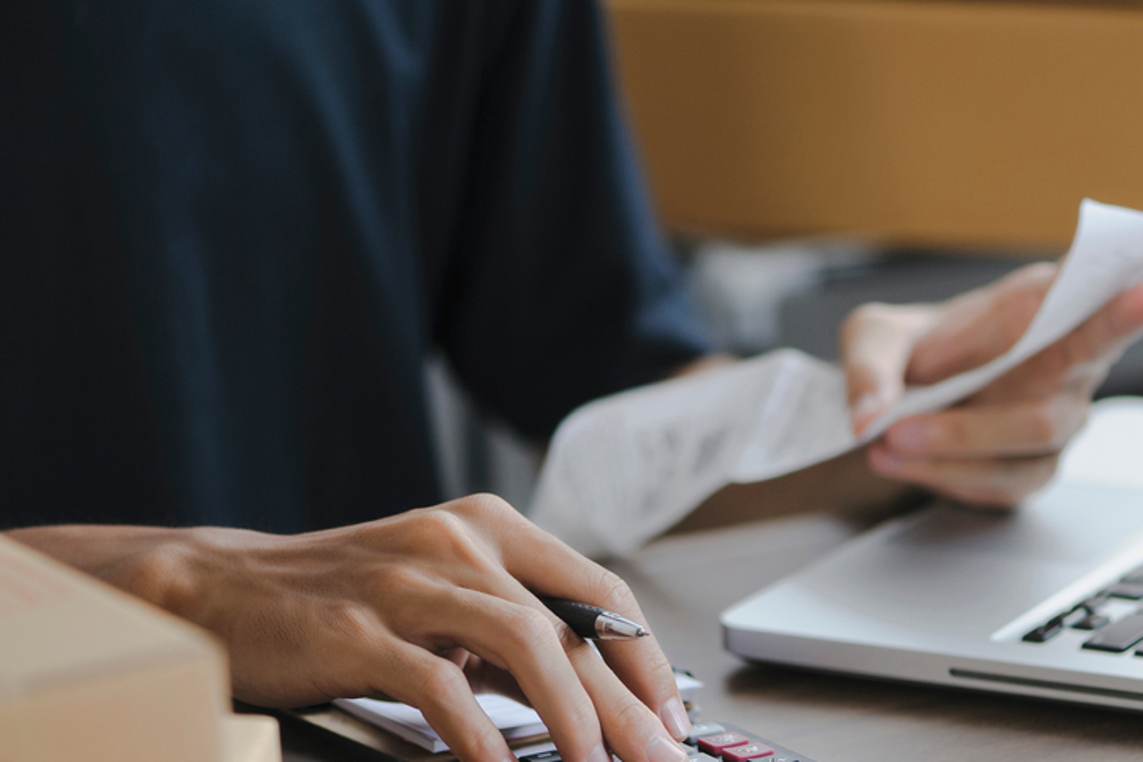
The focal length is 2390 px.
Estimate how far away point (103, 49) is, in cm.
122.2
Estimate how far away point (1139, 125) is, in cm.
144.3
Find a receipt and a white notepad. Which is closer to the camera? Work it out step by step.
Receipt: pixel (792, 406), depth ≈ 109.6 cm
White notepad: pixel (491, 705), depth ≈ 82.7 cm
Comparison: 82.7 < 109.6
Answer: white notepad
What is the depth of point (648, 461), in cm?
105.9
